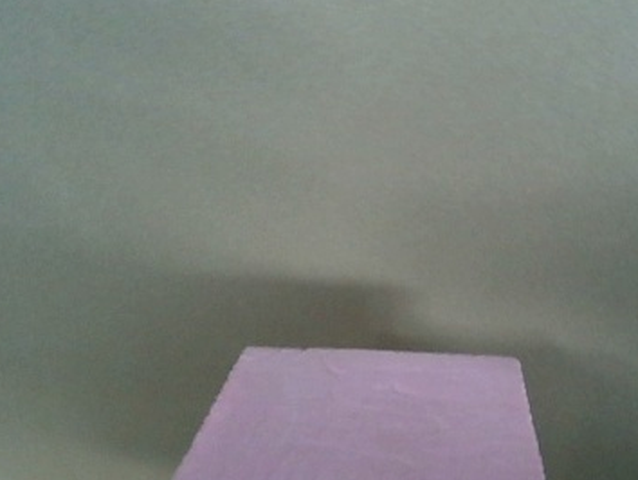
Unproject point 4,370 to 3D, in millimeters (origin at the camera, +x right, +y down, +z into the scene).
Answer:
(-98, 41, 234)

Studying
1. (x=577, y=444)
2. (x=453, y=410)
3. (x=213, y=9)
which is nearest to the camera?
(x=453, y=410)

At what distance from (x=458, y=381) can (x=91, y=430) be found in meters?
0.14

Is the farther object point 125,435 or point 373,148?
point 125,435

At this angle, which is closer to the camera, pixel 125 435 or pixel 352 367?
pixel 352 367

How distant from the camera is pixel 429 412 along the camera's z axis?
0.437 feet

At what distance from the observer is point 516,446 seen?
123 millimetres

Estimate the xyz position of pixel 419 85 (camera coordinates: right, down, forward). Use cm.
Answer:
(2.8, -4.3, 19.2)

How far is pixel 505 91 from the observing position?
189 mm

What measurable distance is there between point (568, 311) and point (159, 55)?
0.456 feet

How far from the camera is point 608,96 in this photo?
7.31 inches

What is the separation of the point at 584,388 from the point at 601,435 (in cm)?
1.8

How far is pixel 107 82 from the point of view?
0.669ft

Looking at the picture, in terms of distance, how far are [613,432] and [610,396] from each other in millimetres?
13

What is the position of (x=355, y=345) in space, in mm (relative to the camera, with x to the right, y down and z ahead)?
(12, 33, 216)

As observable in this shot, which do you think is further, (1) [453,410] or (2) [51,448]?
(2) [51,448]

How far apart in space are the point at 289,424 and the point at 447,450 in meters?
0.03

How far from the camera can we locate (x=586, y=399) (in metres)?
0.21

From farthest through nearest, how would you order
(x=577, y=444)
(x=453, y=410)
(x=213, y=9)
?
(x=577, y=444) → (x=213, y=9) → (x=453, y=410)

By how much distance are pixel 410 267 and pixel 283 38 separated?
7.4 cm

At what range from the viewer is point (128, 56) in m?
0.20

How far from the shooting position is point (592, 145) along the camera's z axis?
0.19 m

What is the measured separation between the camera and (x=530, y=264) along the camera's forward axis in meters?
0.20
